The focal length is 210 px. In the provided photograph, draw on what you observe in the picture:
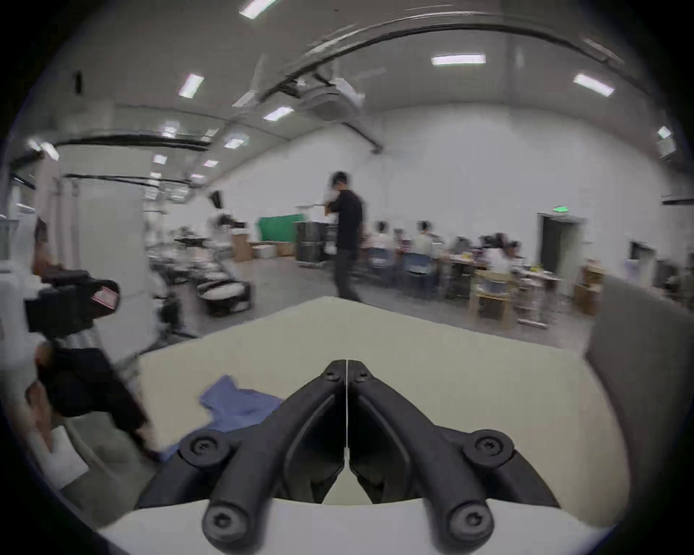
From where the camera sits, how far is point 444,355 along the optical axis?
0.862m

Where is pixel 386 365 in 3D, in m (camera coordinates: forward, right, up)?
(0.813, 0.168, -0.371)

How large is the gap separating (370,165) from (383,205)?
5.103ft

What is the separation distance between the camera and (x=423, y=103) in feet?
15.556

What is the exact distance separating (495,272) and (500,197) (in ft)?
11.843

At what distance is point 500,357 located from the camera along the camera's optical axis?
78.3 cm

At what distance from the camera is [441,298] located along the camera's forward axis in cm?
341.3

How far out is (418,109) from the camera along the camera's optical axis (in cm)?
494.7

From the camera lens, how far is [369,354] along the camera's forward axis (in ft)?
2.953

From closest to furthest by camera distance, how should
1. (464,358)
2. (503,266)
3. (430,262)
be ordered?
(464,358)
(503,266)
(430,262)

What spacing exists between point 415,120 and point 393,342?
23.176ft

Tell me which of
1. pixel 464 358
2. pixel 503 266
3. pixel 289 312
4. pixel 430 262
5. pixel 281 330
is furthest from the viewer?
pixel 430 262

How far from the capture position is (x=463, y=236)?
16.608 feet

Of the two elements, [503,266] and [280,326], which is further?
[503,266]

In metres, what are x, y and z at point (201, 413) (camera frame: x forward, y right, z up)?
(0.464, -0.477, -0.444)

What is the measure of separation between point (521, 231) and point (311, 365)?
592.8 centimetres

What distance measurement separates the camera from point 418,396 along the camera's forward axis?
0.622 m

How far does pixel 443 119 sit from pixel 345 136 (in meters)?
3.702

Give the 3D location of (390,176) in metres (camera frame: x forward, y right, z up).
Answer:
(6.065, 1.403, 3.303)

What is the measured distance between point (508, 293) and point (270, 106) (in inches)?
306.87

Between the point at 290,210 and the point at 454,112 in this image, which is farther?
the point at 290,210

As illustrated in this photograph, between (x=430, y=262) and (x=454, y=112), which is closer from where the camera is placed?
(x=430, y=262)

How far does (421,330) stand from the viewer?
3.736 ft
